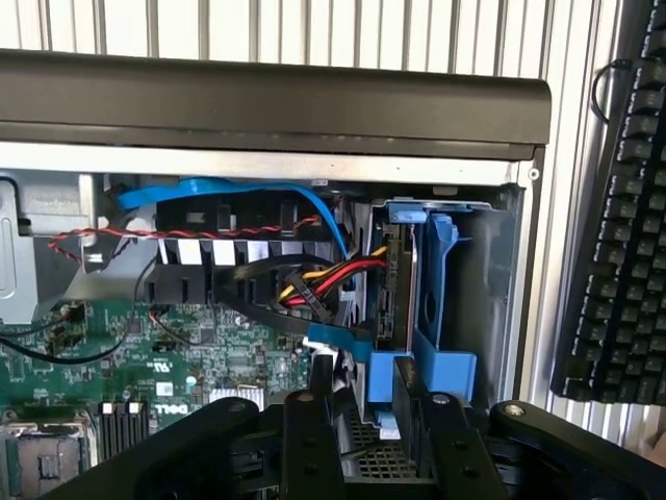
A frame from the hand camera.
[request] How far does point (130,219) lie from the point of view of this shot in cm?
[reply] 23cm.
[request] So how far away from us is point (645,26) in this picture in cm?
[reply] 32cm.
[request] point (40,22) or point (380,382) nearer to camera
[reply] Point (380,382).
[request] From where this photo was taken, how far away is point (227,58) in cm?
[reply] 33cm.
